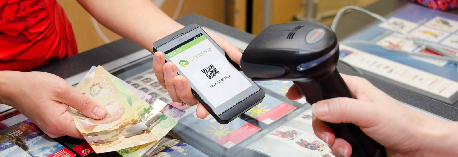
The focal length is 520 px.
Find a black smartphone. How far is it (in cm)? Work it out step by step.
Pixel: (210, 73)
Endpoints: (171, 34), (246, 110)
Size in the image = sqrt((246 - 171)^2 + (110 - 34)^2) = 107 px
Physical size ≈ 13.6 cm
Distance = focal length * physical size / size in the image = 520 * 13.6 / 107 = 66.1 cm
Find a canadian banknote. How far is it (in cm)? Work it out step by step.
Pixel: (114, 120)
Endpoints: (85, 79), (130, 146)
Size in the image = sqrt((130 - 85)^2 + (146 - 79)^2) = 81 px
Physical size ≈ 9.9 cm
Distance = focal length * physical size / size in the image = 520 * 9.9 / 81 = 63.6 cm
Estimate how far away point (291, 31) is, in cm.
53.3
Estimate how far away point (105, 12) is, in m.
0.807
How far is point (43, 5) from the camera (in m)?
0.762
